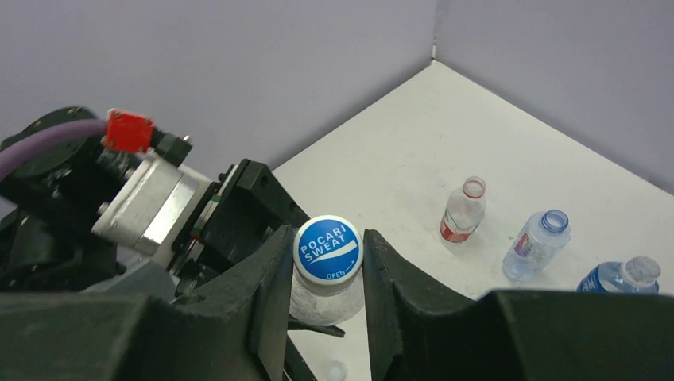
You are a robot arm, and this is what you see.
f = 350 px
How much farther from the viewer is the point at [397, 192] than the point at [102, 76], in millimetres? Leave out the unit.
242

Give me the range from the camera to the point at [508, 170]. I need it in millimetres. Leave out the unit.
710

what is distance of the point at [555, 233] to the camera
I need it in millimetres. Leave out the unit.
455

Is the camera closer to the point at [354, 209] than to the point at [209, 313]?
No

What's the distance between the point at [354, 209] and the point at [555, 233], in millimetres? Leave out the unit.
362

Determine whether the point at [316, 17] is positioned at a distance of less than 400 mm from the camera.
No

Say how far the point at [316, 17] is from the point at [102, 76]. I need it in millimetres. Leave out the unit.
367

